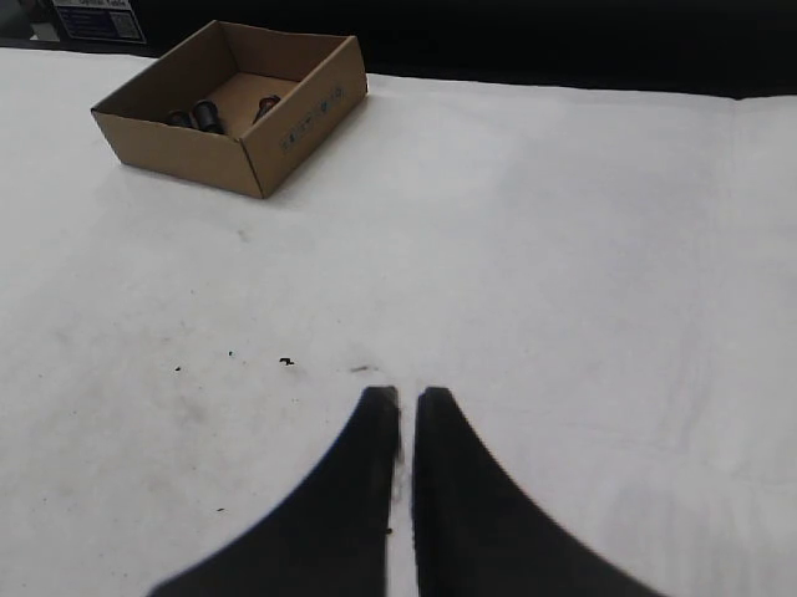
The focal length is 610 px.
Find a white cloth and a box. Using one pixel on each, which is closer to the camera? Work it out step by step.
White cloth: at (570, 258), depth ≈ 36.2 cm
Box: at (233, 65), depth ≈ 57.6 cm
Depths: 36.2 < 57.6
Answer: white cloth
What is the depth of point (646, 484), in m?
0.27
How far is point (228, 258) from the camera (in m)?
0.41
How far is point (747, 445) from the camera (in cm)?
27.0
